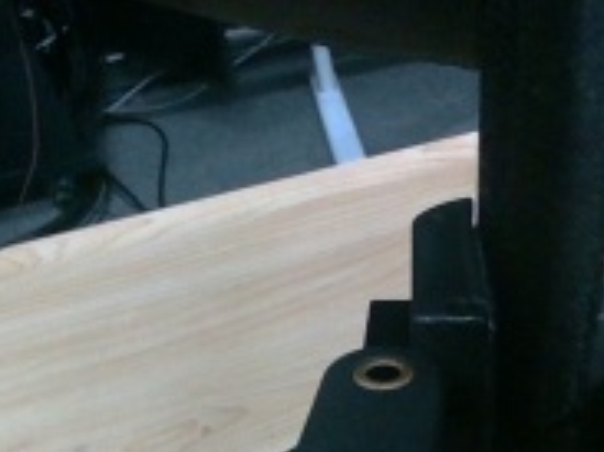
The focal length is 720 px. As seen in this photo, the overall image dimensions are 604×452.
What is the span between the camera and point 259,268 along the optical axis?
0.454m

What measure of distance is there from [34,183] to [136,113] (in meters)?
0.427

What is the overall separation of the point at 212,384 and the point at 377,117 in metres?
1.382

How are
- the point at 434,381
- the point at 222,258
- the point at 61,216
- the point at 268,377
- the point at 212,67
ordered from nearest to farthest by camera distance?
the point at 434,381
the point at 268,377
the point at 222,258
the point at 61,216
the point at 212,67

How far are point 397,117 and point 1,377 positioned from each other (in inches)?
53.95

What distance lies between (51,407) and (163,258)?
116mm

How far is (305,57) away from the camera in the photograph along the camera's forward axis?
2.004 metres

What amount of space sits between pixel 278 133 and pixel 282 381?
1.377 m

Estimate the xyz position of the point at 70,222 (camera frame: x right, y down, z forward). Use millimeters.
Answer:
(-455, -6, 1547)

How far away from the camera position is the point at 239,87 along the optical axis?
6.381 ft

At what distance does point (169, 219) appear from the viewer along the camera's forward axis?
0.514 metres

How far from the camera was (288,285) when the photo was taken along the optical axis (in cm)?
43.8

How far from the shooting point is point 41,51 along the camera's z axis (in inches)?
63.48

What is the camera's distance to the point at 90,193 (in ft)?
5.264

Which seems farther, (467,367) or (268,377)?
(268,377)

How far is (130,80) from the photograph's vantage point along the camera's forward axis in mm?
2011

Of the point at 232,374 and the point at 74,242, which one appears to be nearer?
the point at 232,374

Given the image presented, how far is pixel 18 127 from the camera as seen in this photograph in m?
1.461

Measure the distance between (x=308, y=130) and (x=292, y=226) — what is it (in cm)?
125.1

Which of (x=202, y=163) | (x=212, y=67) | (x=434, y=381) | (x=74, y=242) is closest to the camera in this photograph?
(x=434, y=381)

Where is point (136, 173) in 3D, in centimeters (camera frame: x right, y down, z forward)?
(-36.1, -11.8, 170.7)

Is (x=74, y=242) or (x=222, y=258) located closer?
(x=222, y=258)

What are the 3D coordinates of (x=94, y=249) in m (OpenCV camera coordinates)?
(-0.134, 0.016, 0.503)
